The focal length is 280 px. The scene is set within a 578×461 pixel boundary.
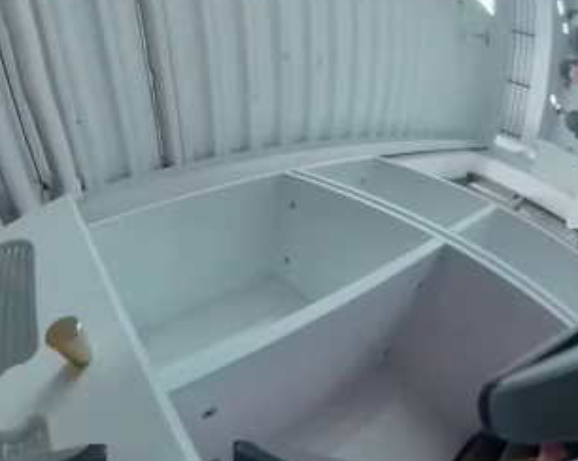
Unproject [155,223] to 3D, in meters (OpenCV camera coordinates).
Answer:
(-0.207, -0.019, 0.429)

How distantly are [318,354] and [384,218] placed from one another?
0.816 ft

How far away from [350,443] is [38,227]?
18.35 inches

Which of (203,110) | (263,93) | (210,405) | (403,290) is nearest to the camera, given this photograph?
(210,405)

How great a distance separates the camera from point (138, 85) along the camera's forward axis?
118.6 centimetres

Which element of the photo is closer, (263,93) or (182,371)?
(182,371)

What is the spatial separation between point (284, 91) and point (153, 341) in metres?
1.70

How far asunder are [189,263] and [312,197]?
25.1 cm

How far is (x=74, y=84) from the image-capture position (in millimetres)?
967

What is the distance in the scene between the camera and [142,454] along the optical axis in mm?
71

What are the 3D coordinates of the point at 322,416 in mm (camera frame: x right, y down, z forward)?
(65, 260, 372)

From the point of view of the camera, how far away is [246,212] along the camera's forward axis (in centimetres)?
55.3

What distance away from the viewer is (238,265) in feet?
1.92

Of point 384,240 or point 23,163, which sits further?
point 23,163

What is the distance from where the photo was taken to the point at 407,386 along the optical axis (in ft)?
1.44

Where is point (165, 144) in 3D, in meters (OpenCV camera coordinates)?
(-0.588, -0.464, 1.387)

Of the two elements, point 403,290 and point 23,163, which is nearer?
point 403,290

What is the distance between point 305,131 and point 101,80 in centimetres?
127.6

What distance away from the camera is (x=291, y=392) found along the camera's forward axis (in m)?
0.27

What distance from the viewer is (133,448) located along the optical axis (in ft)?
0.23

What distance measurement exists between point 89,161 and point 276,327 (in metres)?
1.31

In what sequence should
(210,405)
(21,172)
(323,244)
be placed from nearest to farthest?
1. (210,405)
2. (323,244)
3. (21,172)

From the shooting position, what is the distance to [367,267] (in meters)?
0.48
